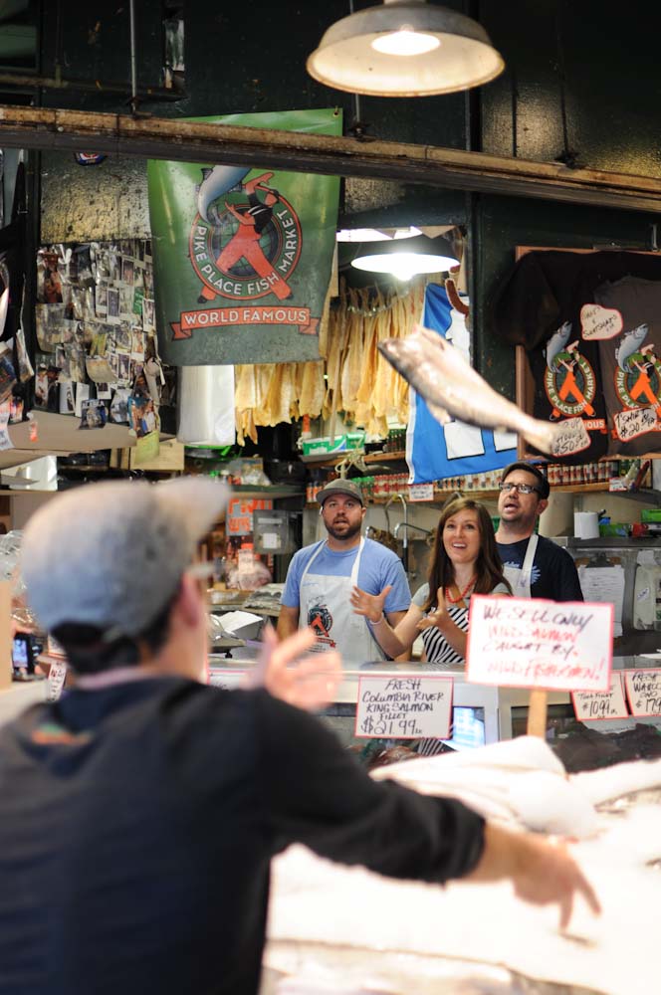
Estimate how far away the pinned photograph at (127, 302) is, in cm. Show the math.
Opposite edges: (127, 285), (125, 320)
Real size ≈ 16.1 cm
Size in pixels = sqrt((127 - 125)^2 + (320 - 285)^2) = 35 px
Focal length ≈ 1120 px
Distance from the camera = focal length * real size / size in pixels = 1120 * 16.1 / 35 = 515.2 cm
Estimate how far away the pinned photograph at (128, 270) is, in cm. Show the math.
Opposite edges: (128, 258), (128, 285)
Real size ≈ 12.4 cm
Size in pixels = 285 - 258 = 27 px
Distance from the camera = focal length * real size / size in pixels = 1120 * 12.4 / 27 = 514.4 cm
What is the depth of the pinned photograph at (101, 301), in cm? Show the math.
Opposite edges: (101, 284), (101, 316)
Real size ≈ 14.5 cm
Size in pixels = 316 - 284 = 32 px
Distance from the camera = focal length * real size / size in pixels = 1120 * 14.5 / 32 = 507.5 cm
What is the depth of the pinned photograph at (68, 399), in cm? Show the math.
Opposite edges: (68, 380), (68, 414)
Real size ≈ 15.2 cm
Size in pixels = 414 - 380 = 34 px
Distance from the camera = focal length * real size / size in pixels = 1120 * 15.2 / 34 = 500.7 cm
